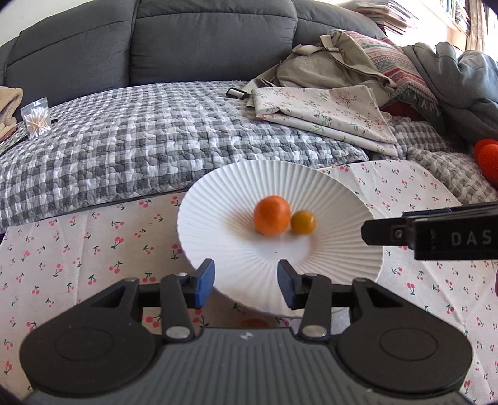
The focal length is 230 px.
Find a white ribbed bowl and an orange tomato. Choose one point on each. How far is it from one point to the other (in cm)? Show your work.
White ribbed bowl: at (215, 215), depth: about 24.6 cm
Orange tomato: at (272, 211), depth: about 23.9 cm
Gap in the image plane: about 6.0 cm
Depth gap = 24.6 - 23.9 = 0.7 cm
Distance = sqrt(gap in the image plane^2 + depth gap^2) = sqrt(6.0^2 + 0.7^2) = 6.0 cm
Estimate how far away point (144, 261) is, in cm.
22.8
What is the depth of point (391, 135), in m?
0.41
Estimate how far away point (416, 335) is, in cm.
4.7
